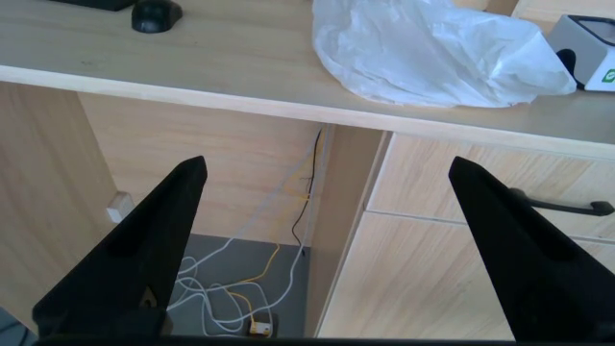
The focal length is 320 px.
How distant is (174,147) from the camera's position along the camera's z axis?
974mm

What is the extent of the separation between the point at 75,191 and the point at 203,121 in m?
0.436

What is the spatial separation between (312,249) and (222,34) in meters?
0.838

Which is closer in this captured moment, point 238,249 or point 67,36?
point 67,36

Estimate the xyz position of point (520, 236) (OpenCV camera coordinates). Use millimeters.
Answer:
(59, 17, 89)

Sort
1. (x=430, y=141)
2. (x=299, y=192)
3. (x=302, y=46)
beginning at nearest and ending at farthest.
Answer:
1. (x=430, y=141)
2. (x=302, y=46)
3. (x=299, y=192)

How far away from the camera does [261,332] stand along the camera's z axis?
3.463 ft

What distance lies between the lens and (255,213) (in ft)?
3.792

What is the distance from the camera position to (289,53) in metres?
0.418

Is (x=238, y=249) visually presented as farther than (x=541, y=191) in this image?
Yes

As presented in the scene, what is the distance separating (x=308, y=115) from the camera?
325 mm

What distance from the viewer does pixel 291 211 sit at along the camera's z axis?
113.0 cm

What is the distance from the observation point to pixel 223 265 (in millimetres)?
1193

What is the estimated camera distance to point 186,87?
0.324 meters

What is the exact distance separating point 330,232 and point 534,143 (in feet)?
1.411

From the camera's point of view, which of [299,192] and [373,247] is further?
[299,192]

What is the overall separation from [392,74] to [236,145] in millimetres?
691

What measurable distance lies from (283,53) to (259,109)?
0.130 metres

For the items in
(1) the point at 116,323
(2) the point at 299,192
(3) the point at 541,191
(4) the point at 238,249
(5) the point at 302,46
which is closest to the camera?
(1) the point at 116,323

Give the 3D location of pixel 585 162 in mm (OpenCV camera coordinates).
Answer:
(304, -15, 348)

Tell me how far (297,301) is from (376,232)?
30.56 inches

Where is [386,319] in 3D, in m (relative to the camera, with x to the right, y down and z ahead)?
(0.159, 0.290, 0.644)

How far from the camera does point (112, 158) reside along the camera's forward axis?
101.9 cm
